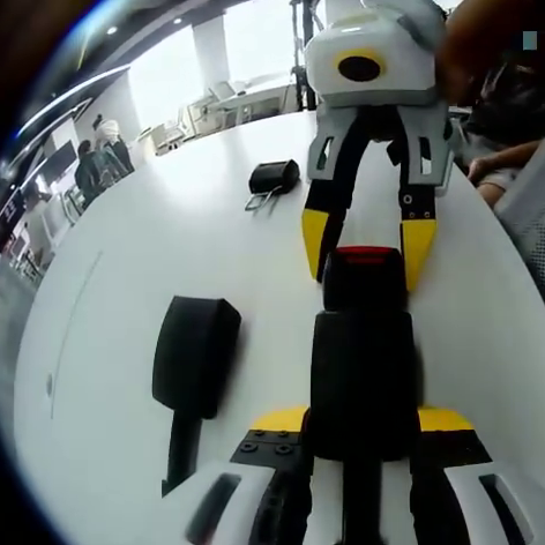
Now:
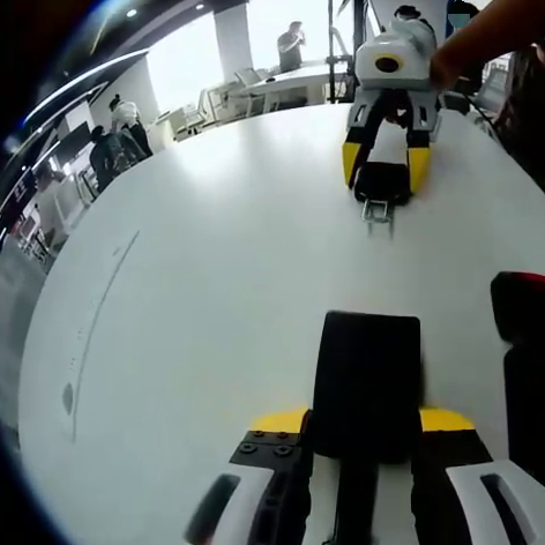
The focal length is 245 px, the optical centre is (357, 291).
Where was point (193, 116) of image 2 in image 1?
[173, 131]
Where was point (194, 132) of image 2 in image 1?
[174, 147]
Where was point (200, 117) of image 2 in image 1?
[179, 132]
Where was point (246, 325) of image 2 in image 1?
[150, 316]
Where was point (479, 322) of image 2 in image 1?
[315, 307]
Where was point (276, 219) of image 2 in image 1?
[185, 233]
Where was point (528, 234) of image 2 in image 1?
hidden
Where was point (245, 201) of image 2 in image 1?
[171, 220]
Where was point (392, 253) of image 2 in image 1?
[254, 250]
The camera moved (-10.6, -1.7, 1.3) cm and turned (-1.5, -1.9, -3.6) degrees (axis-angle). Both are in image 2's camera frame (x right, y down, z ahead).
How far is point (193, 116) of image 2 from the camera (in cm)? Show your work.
In image 1: (173, 131)
Lens distortion: too large to triangulate
Estimated depth ≈ 230.5 cm
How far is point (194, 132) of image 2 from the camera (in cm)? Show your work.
In image 1: (174, 147)
Lens distortion: too large to triangulate
Estimated depth ≈ 243.7 cm
